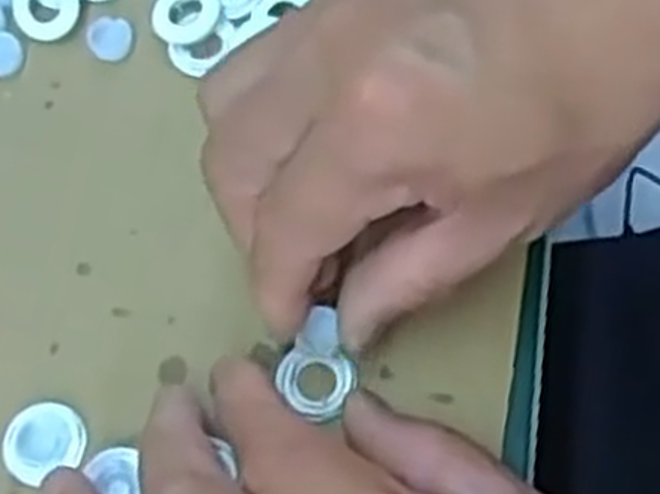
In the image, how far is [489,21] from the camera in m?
0.279

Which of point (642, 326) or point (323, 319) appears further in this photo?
point (642, 326)

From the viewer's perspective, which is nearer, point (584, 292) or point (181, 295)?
point (181, 295)

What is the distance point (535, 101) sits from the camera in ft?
0.923

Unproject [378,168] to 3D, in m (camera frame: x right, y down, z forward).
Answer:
(0.011, -0.019, 0.281)

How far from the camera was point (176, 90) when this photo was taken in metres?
0.381

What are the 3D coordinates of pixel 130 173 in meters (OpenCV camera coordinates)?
(-0.063, -0.023, 0.377)

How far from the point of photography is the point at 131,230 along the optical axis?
37.2cm

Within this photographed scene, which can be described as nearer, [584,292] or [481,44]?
[481,44]

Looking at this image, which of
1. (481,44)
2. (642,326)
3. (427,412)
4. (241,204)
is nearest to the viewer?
(481,44)

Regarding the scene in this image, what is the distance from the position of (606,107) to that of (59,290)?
0.177 meters

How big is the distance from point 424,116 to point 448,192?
0.025 meters

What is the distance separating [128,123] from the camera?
382 millimetres

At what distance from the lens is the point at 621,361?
462 millimetres

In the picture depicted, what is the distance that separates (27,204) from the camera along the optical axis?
0.377 meters

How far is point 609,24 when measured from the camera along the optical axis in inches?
11.06

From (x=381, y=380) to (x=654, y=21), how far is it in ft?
0.444

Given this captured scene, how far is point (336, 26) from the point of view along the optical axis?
29.0 cm

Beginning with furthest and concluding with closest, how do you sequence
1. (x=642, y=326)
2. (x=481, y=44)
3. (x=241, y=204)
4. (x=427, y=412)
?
(x=642, y=326), (x=427, y=412), (x=241, y=204), (x=481, y=44)

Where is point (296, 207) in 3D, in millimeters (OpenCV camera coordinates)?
(-8, -10, 294)

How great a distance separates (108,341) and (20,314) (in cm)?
2.8

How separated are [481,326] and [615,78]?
0.101 metres

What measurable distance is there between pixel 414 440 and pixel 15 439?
114 millimetres
